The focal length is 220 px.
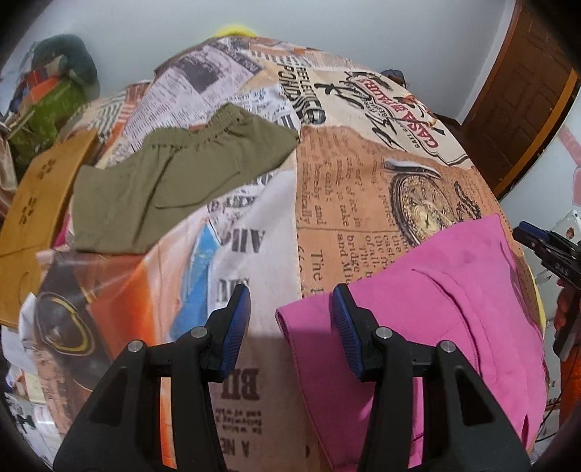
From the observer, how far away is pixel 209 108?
1.173 ft

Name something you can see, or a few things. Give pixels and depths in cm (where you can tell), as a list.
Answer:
- wooden board [33,218]
- newspaper-print cover [363,163]: 21.4 cm
- door [519,91]

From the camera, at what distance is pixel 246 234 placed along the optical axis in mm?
156

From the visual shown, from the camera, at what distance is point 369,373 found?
6.2cm

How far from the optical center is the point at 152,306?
0.17 m

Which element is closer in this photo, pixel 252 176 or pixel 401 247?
pixel 401 247

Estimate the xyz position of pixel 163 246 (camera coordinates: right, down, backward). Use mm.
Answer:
(-123, 12, -190)

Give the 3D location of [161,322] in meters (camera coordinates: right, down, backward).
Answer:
(-0.113, 0.076, -0.158)

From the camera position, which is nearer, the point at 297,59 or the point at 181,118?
the point at 181,118

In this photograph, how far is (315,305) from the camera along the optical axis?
0.374 ft

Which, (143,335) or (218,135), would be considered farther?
(218,135)

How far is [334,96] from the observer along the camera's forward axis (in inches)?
12.93

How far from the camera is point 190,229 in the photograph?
20.1 centimetres

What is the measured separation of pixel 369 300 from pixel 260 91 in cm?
41.8

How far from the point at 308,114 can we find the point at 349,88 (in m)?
0.26

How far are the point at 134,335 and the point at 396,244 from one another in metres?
0.25

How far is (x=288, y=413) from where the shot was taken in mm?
89

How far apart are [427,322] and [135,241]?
0.27 m
